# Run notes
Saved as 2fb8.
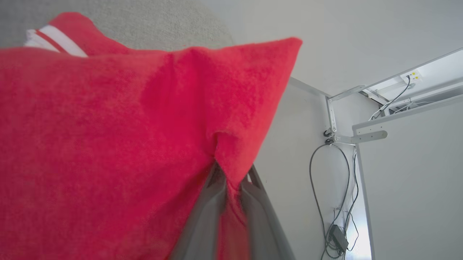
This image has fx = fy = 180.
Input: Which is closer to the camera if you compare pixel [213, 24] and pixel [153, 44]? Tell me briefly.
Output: Closer: pixel [153, 44]
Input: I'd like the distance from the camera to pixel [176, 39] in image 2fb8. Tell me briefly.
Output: It's about 23.7 centimeters away.
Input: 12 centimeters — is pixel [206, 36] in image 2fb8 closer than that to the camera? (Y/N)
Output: N
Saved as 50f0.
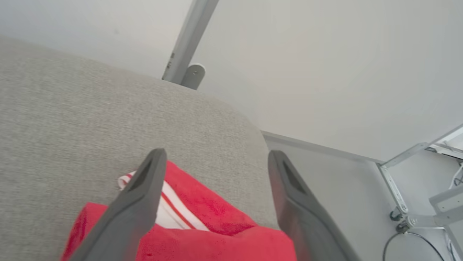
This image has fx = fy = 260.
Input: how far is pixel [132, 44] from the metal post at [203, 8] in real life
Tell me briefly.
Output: The distance is about 16.1 centimeters.
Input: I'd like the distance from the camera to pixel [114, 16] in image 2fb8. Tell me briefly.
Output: I'd estimate 19.2 centimeters.
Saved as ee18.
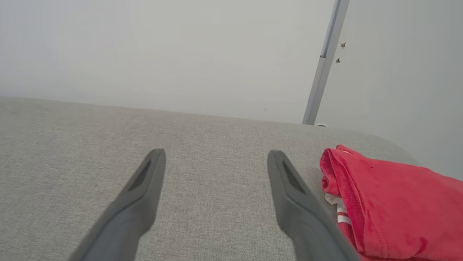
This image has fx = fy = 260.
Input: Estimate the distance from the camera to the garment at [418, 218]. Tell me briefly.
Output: The camera is 25.8 centimeters from the garment at [418, 218].
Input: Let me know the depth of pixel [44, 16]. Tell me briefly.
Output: 51.7 centimeters, roughly.
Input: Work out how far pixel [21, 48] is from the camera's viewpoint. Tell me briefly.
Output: Somewhere near 54.5 centimeters.
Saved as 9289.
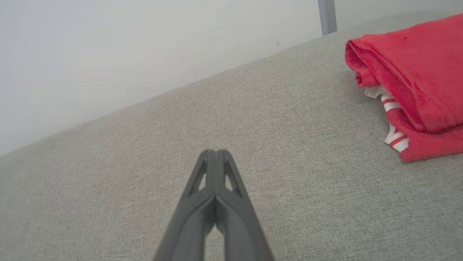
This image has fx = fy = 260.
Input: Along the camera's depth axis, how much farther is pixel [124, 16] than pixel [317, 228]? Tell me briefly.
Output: The gap is 33.4 centimeters.
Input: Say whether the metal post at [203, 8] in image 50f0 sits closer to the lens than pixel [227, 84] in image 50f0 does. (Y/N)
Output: Y
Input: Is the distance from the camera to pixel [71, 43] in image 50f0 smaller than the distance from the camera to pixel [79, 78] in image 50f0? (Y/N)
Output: N
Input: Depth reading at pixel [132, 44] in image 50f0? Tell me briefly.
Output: It's about 44.6 centimeters away.
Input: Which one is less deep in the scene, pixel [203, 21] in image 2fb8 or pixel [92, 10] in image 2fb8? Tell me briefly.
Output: pixel [92, 10] in image 2fb8
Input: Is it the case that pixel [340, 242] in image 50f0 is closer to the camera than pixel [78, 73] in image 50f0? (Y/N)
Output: Y
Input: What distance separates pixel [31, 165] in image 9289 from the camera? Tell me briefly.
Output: I'd estimate 42.6 centimeters.
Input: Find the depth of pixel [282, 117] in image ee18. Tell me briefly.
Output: 66.4 centimeters from the camera.
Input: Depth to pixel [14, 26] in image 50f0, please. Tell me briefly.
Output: Looks like 36.7 centimeters.
